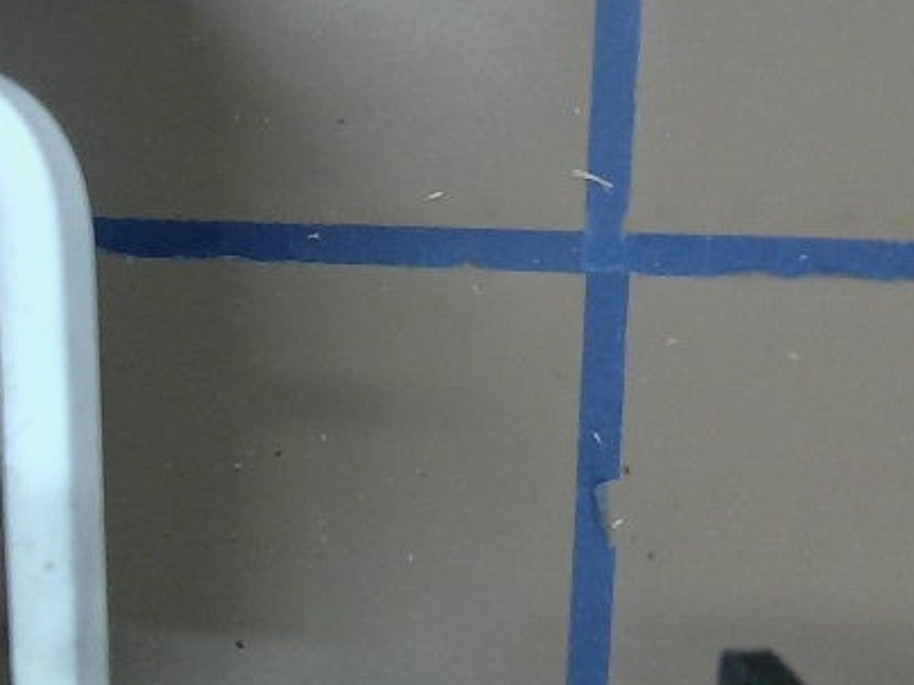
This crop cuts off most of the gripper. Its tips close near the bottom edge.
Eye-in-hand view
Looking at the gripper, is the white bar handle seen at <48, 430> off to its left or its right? left
